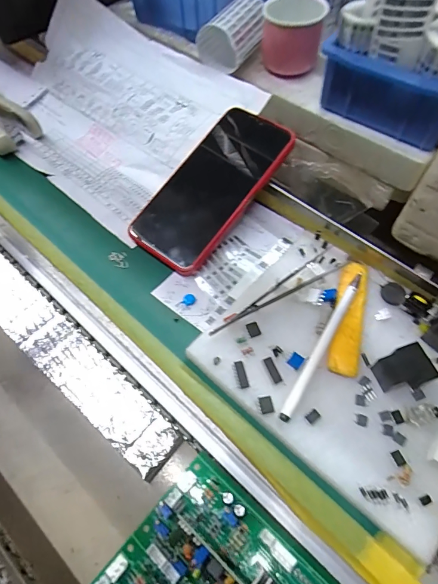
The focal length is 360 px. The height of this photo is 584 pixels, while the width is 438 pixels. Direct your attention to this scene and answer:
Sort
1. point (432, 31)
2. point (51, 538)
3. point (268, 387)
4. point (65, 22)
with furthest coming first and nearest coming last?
point (65, 22)
point (51, 538)
point (432, 31)
point (268, 387)

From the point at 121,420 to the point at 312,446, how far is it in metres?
0.20

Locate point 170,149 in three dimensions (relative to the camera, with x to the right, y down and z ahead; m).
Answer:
(-0.048, -0.142, 0.357)

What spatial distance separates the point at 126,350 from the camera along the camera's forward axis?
0.28m

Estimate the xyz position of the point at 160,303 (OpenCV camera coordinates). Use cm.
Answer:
(-4.8, 0.9, 29.5)

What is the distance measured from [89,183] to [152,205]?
3.10 inches

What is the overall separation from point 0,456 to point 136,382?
18.5cm

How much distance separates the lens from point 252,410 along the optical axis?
0.786 feet

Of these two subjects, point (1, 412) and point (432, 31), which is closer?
point (432, 31)

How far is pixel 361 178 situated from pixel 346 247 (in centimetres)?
11.5

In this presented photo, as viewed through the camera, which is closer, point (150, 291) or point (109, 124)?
point (150, 291)

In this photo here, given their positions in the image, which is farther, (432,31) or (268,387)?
(432,31)

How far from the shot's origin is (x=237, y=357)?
0.842 ft

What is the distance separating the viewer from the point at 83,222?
340 millimetres

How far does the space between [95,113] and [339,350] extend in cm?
35.6

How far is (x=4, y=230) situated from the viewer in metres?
0.34

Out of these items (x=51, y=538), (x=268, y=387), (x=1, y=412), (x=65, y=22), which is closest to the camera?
(x=268, y=387)

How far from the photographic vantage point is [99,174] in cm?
36.2

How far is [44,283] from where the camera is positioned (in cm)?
31.0

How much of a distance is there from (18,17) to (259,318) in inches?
24.12

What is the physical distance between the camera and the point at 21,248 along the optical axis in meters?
0.33

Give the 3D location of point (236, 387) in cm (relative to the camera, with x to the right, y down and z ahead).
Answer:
(1.2, 6.6, 24.5)

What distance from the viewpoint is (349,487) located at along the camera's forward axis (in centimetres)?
21.7
